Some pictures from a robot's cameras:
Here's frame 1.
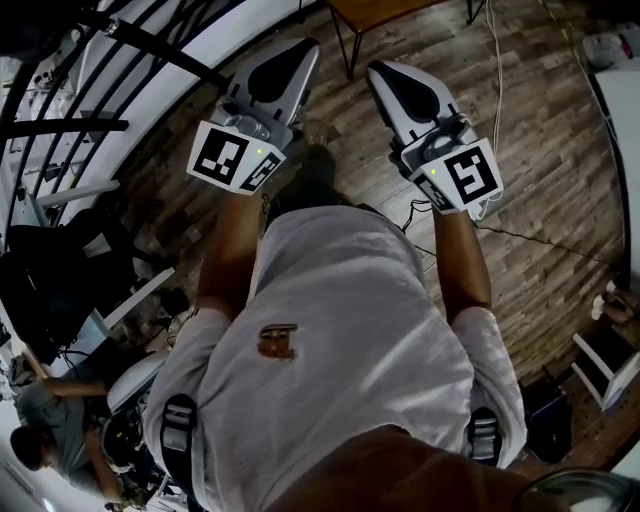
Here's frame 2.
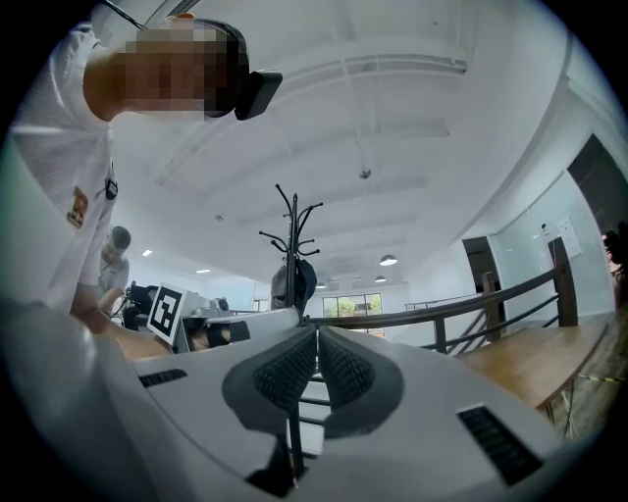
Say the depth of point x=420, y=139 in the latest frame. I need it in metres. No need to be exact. approximately 2.2 m
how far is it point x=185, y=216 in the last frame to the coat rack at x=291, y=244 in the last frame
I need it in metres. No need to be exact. approximately 5.0 m
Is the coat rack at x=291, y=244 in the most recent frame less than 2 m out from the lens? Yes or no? yes
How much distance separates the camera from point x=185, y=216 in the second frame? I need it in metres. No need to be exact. approximately 3.7 m
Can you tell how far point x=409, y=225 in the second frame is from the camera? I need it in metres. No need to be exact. approximately 4.5 m
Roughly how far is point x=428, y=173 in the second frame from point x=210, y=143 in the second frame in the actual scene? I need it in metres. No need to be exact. approximately 4.8 m
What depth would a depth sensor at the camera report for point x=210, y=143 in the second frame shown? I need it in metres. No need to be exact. approximately 2.1 m
